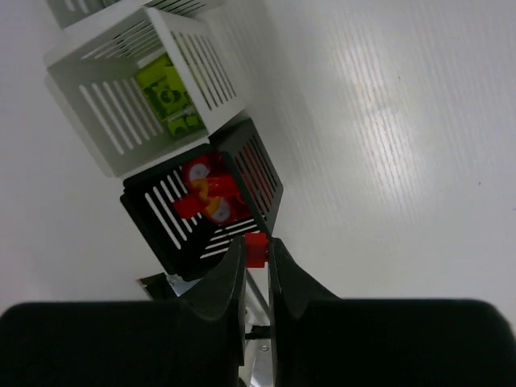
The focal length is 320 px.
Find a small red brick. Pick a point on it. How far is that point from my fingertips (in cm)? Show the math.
Where the fingertips would meet: pixel (257, 243), depth: about 14.9 cm
Small red brick: pixel (257, 251), depth: about 14.5 cm
Ahead = object depth - fingertip depth = 14.5 - 14.9 = -0.4 cm
Right of the fingertips: about 0.0 cm
Down from the fingertips: about 0.3 cm
Total distance = sqrt(ahead^2 + right^2 + down^2) = sqrt((-0.4)^2 + 0.0^2 + 0.3^2) = 0.5 cm
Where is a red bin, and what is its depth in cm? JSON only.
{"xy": [260, 176], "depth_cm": 24.2}
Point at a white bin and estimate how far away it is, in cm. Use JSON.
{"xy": [105, 113], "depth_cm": 21.8}
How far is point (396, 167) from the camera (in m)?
0.279
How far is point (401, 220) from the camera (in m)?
0.299
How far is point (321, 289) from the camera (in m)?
0.087
